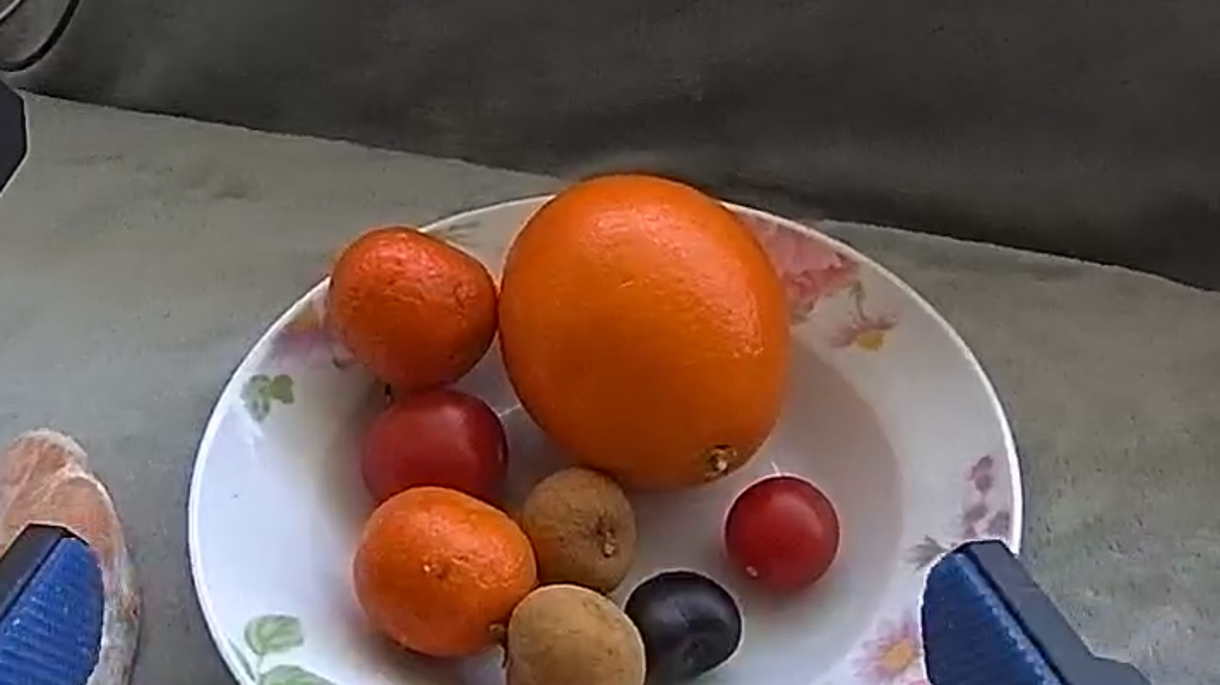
Q1. How broad is the big orange located at (646, 348)?
A1. 6.2 cm

Q2. What's the depth to the cherry tomato located at (778, 526)?
A2. 21.1 cm

